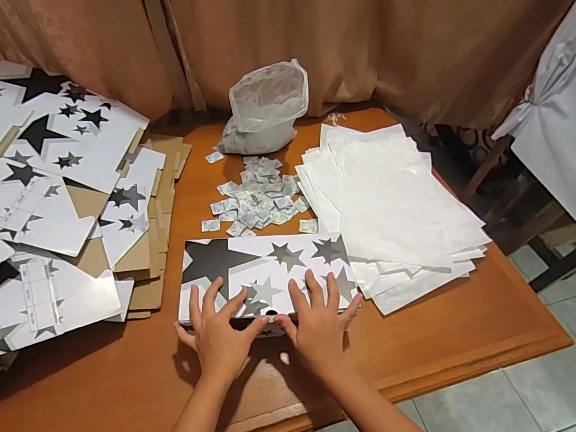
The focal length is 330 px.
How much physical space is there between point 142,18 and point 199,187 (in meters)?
0.369

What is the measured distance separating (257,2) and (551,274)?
1.591 m

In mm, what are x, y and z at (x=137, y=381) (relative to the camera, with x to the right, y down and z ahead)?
(-242, 264, 508)

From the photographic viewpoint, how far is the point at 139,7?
0.639m

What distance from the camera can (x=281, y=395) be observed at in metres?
0.513

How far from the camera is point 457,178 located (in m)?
2.019

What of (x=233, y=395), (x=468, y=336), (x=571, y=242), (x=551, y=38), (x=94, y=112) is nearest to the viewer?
(x=233, y=395)

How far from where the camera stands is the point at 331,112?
40.15 inches

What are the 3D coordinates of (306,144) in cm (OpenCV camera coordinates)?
(4.7, -19.3, 88.6)

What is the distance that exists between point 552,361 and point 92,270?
1.723 m

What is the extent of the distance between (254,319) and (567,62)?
97.1cm

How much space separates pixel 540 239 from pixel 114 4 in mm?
1734

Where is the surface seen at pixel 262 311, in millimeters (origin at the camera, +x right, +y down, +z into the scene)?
(-40, 146, 497)

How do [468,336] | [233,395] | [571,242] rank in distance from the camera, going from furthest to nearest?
[571,242]
[468,336]
[233,395]

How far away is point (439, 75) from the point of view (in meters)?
0.966

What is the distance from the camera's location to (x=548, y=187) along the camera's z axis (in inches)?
36.86

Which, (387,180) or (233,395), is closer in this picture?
(233,395)

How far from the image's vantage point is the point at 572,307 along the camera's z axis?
1.534 metres

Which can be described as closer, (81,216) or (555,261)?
(81,216)

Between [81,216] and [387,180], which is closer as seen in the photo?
[81,216]

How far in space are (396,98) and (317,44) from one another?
1.197 ft

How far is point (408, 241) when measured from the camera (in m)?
0.692

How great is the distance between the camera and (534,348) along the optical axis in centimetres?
60.3
